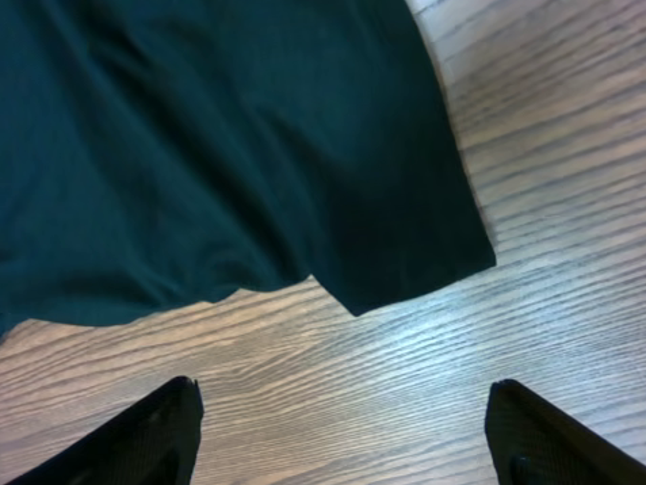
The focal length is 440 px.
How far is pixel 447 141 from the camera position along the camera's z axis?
0.605 ft

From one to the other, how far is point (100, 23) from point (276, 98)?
0.085 metres

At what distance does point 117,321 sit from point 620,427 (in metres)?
0.296

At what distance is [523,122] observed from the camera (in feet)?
0.575

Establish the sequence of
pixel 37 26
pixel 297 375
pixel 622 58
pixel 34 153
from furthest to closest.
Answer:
pixel 297 375, pixel 34 153, pixel 37 26, pixel 622 58

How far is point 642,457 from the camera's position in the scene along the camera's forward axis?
0.775 feet

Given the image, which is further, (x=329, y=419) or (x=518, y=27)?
(x=329, y=419)

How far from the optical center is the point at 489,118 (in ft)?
0.583

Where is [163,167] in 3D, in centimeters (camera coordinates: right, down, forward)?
(-7.7, -3.6, 21.6)

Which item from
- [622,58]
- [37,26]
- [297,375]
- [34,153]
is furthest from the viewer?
[297,375]

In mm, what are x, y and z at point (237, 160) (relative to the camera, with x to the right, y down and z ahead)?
(-39, -38, 206)

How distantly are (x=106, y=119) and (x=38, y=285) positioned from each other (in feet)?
0.397

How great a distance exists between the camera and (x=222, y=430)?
0.997 ft

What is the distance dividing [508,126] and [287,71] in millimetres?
95

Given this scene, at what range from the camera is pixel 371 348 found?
9.60 inches

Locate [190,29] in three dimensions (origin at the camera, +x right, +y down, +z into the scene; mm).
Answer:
(-56, -91, 188)

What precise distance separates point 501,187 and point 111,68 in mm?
183

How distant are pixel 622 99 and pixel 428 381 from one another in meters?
0.167

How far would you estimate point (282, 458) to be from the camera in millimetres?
303

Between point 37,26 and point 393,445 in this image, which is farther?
point 393,445

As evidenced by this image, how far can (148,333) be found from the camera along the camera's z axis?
0.912 feet

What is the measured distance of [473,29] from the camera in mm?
165

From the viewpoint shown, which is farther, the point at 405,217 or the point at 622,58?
the point at 405,217
